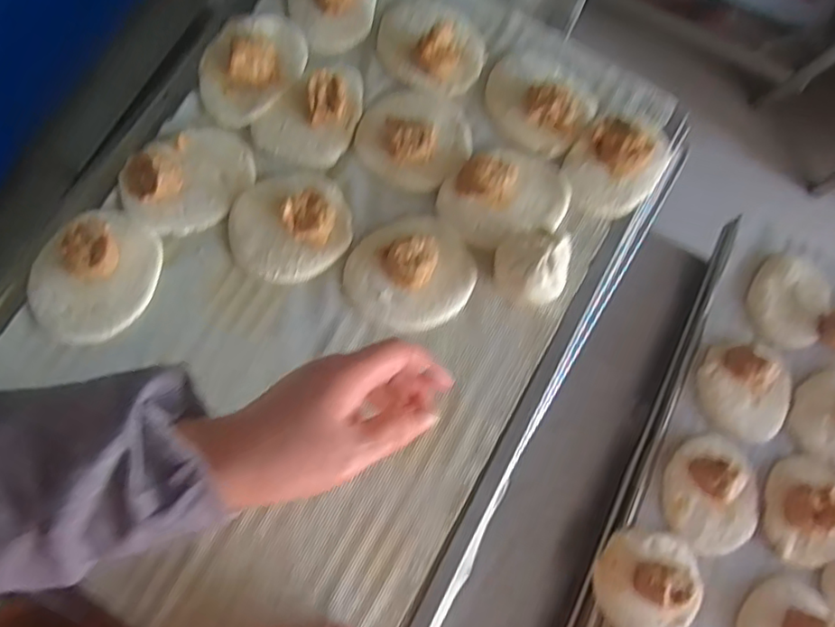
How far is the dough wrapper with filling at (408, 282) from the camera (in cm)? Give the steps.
Edge pixels: (341, 277), (477, 277)
Real size: about 10.7 cm
Size in the image = 477 - 341 = 136 px
Focal length: about 590 px
Depth = focal length * real size / size in the image = 590 * 10.7 / 136 = 46.4 cm
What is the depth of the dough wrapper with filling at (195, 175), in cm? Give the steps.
Edge pixels: (118, 179), (255, 179)
Real size: about 11.0 cm
Size in the image = 255 - 118 = 137 px
Depth = focal length * real size / size in the image = 590 * 11.0 / 137 = 47.4 cm
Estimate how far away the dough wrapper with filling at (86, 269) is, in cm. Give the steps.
Edge pixels: (27, 278), (159, 277)
Real size: about 10.1 cm
Size in the image = sqrt((159 - 27)^2 + (278 - 277)^2) = 132 px
Depth = focal length * real size / size in the image = 590 * 10.1 / 132 = 45.1 cm
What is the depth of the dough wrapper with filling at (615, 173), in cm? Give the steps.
Edge pixels: (642, 121), (583, 214)
Real size: about 9.2 cm
Size in the image = sqrt((642 - 583)^2 + (214 - 121)^2) = 110 px
Depth = focal length * real size / size in the image = 590 * 9.2 / 110 = 49.3 cm
